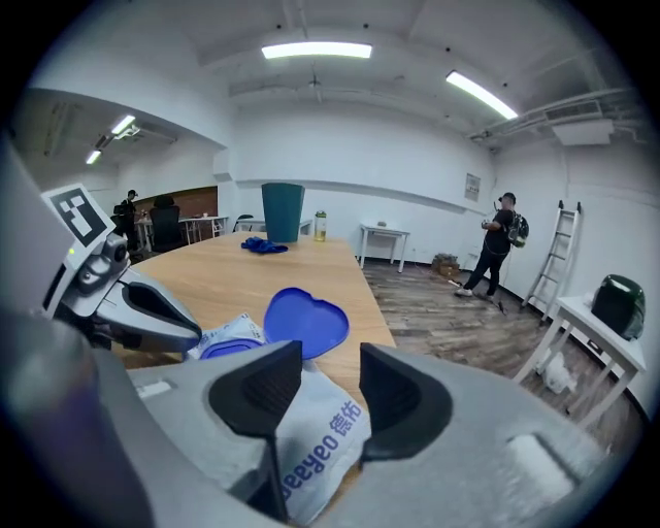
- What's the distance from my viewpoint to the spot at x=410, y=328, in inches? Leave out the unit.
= 49.8
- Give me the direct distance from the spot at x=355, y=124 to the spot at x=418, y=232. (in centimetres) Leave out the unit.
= 237.3
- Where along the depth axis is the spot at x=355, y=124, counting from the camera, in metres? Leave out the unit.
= 2.181
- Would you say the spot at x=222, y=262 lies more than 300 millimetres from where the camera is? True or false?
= true
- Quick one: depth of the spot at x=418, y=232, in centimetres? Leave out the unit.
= 288.5
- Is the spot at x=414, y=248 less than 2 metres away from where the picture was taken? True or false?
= false
